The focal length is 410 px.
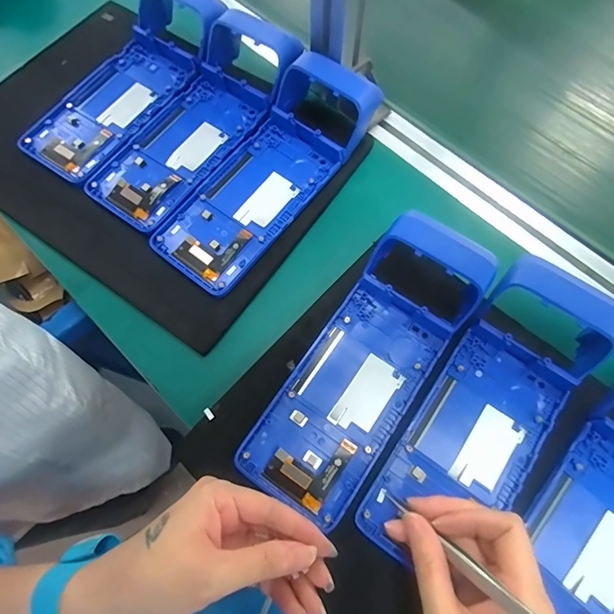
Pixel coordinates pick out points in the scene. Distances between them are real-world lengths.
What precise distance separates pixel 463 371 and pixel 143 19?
0.450 meters

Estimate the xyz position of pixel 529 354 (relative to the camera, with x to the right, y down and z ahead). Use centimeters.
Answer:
(15.9, 3.4, 29.3)

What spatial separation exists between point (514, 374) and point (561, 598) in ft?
0.453

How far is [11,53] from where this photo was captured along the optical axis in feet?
1.587

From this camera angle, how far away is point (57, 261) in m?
0.350

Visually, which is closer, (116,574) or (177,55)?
(116,574)

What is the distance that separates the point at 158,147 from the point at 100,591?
336 millimetres

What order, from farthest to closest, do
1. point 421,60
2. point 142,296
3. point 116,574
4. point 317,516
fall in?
point 421,60
point 142,296
point 317,516
point 116,574

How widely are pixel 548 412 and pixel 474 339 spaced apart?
6.9 cm

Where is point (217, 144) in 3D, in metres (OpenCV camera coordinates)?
(-0.081, -0.147, 0.372)

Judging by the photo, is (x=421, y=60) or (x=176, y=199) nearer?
(x=176, y=199)

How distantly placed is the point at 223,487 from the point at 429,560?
0.402 feet

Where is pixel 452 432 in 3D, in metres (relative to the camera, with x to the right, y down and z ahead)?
(0.101, 0.087, 0.286)

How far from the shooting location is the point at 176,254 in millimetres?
336

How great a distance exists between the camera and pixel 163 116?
388 mm

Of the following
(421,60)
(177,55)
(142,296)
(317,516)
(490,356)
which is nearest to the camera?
(317,516)

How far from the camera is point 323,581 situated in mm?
236

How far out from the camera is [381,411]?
29.0 centimetres

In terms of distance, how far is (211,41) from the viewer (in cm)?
39.0

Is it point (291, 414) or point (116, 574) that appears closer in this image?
point (116, 574)

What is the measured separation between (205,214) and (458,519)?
28.3cm

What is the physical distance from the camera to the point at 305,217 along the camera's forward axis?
0.353m

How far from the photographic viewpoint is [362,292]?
1.042 feet
